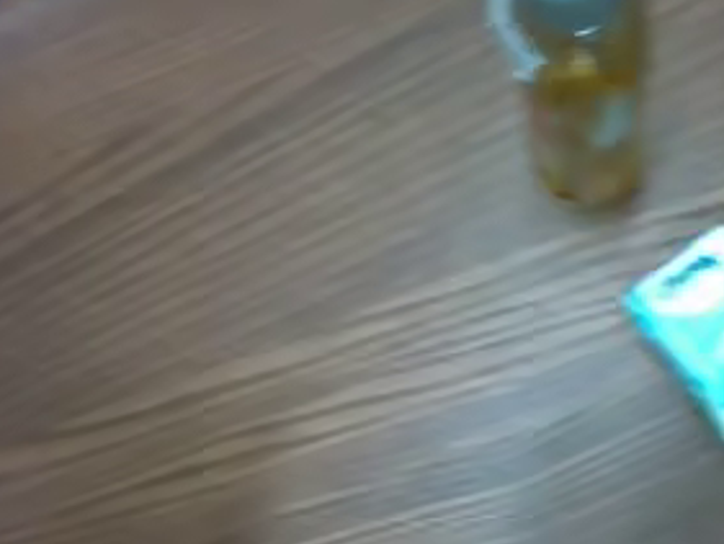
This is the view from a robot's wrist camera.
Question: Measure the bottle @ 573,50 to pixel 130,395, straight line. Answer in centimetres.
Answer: That's roughly 26.1 centimetres.

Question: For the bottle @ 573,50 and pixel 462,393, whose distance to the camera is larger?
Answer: Pixel 462,393 sits farther back.

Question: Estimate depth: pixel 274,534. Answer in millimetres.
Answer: 365 millimetres or so.

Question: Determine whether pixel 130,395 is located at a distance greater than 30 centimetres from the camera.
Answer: Yes.

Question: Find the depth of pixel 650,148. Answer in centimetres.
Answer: Pixel 650,148 sits about 34.6 centimetres away.

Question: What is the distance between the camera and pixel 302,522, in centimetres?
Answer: I'd say 36.2 centimetres.

